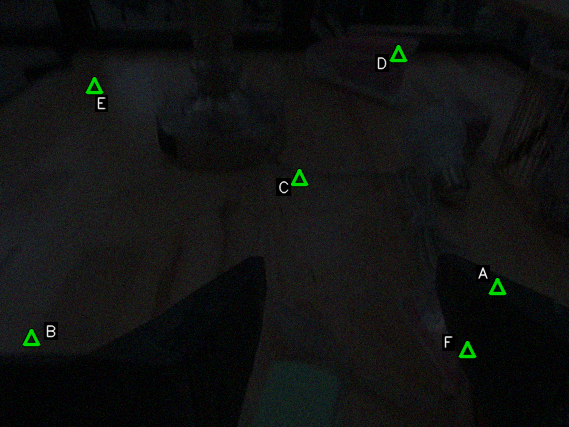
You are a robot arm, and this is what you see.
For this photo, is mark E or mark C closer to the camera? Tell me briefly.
Mark C, I think.

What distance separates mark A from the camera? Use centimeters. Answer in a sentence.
Mark A sits about 8.0 centimeters away.

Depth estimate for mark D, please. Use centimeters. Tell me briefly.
Roughly 42.6 centimeters from the viewpoint.

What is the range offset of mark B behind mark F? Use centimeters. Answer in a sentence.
I'd say 13.7 centimeters.

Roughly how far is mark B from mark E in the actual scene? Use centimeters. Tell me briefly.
Somewhere around 40.2 centimeters.

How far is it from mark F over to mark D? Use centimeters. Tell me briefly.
About 41.0 centimeters, straight-line.

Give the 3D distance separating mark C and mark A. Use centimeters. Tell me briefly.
Around 27.4 centimeters.

